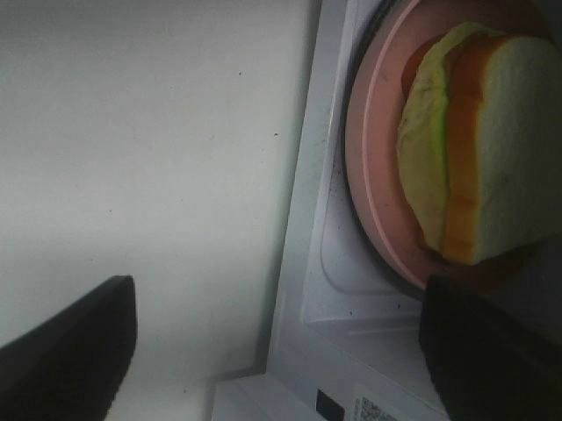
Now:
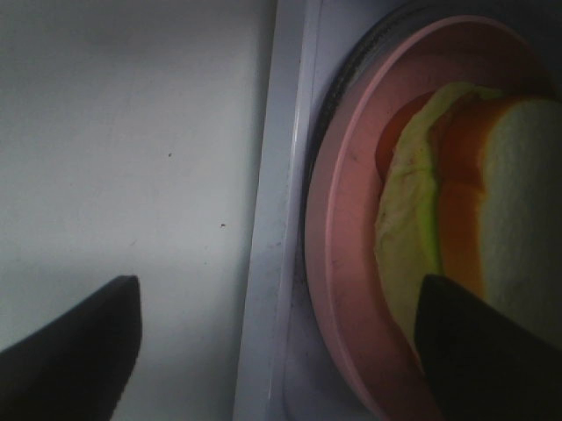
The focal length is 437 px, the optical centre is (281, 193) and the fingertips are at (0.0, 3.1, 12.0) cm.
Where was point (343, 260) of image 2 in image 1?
[373, 155]
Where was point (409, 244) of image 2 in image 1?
[423, 144]
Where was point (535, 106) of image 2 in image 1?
[529, 43]
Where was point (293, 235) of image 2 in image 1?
[335, 135]
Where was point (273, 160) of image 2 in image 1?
[321, 79]
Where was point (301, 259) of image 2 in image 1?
[339, 156]
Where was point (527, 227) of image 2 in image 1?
[516, 135]
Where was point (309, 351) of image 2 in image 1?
[341, 225]
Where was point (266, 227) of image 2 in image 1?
[313, 130]
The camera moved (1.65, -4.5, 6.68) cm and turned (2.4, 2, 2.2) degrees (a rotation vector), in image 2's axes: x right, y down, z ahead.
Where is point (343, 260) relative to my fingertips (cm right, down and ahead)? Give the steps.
Same point in image 1: (373, 155)
Lens distortion: small
Without the rotation = (373, 155) rotated by (-2.4, -2, -2.2) degrees = (356, 170)
Disparity in y = 170 - 260 = -90 px
Pixels from centre = 170 - 193 = -23 px
Depth = (focal length × move down - pixels from centre × move ahead) / disparity = (437 × (-4.5) - (-23) × 6.68) / (-90) = (-1966.5 - (-153.64)) / (-90) = -1812.86 / (-90) = 20.1 cm
Right of the camera = (x - centre x) × depth / focal length = (343 - 281) × 20.1 / 437 = 2.9 cm
Down from the camera = (y - centre y) × depth / focal length = (260 - 193) × 20.1 / 437 = 3.1 cm
Offset = (right, down, depth) - fingertips = (2.9, 3.1, 20.1) - (0.0, 3.1, 12.0) = (2.9, 0.0, 8.1) cm
Between the fingers? no
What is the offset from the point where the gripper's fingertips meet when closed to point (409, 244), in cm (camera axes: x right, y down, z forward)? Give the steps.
Same point in image 1: (423, 144)
Lens distortion: small
Without the rotation = (423, 144) rotated by (-2.4, -2, -2.2) degrees = (404, 158)
Disparity in y = 158 - 244 = -86 px
Pixels from centre = 158 - 193 = -35 px
Depth = (focal length × move down - pixels from centre × move ahead) / disparity = (437 × (-4.5) - (-35) × 6.68) / (-86) = (-1966.5 - (-233.8)) / (-86) = -1732.7 / (-86) = 20.1 cm
Right of the camera = (x - centre x) × depth / focal length = (409 - 281) × 20.1 / 437 = 5.9 cm
Down from the camera = (y - centre y) × depth / focal length = (244 - 193) × 20.1 / 437 = 2.3 cm
Offset = (right, down, depth) - fingertips = (5.9, 2.3, 20.1) - (0.0, 3.1, 12.0) = (5.9, -0.8, 8.1) cm
Between the fingers? no
